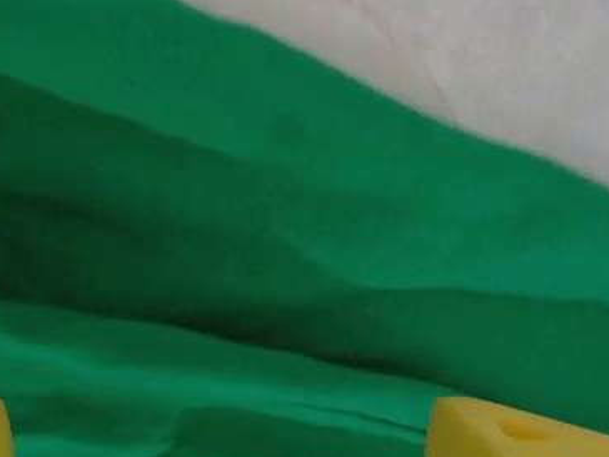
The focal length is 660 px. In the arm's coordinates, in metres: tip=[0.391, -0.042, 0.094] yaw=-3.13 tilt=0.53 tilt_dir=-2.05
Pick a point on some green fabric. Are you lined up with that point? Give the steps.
Green fabric: pixel (217, 266)
Going straight down, the gripper lands at: (141, 332)
Gap right in the image ≈ 0.020 m
Gap up in the image ≈ 0.016 m
Image right, in the arm's axes = (cos(yaw), sin(yaw)) = (cos(-3.13), sin(-3.13)) = (-1.000, -0.012)
Image up, in the arm's axes = (-sin(yaw), cos(yaw)) = (0.012, -1.000)
Move = gap right × image right + gap up × image up = 0.020 × (-1.000, -0.012) + 0.016 × (0.012, -1.000) = (-0.020, -0.016) m
Goal = tip + move = (0.391, -0.042) + (-0.020, -0.016) = (0.371, -0.058) m
Distance to move = √((-0.020)² + (-0.016)²) = 0.026 m
Lined up (within 0.02 m)? 0.026 ≥ 0.02, so no
